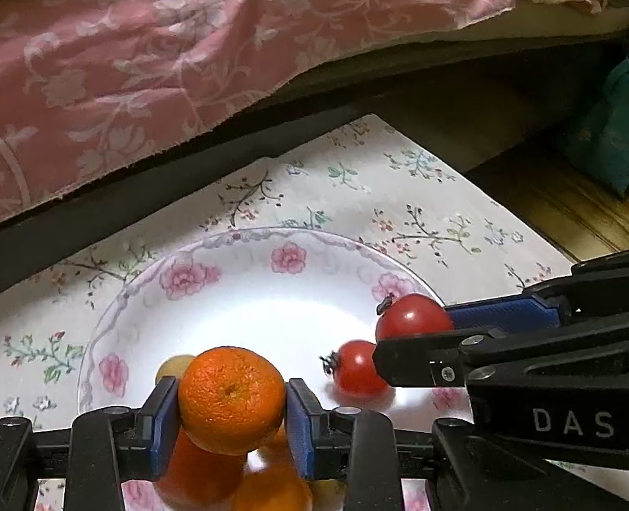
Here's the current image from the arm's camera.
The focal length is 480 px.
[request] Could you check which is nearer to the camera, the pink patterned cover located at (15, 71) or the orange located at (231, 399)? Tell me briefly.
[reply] The orange is in front.
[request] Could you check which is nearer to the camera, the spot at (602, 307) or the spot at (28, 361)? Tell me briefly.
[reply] The spot at (602, 307) is in front.
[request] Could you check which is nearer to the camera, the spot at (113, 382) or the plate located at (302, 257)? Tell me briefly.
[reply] The spot at (113, 382) is in front.
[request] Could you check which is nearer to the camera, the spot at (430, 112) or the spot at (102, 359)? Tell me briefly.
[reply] The spot at (102, 359) is in front.
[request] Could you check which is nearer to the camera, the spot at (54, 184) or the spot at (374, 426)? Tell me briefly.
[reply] The spot at (374, 426) is in front.
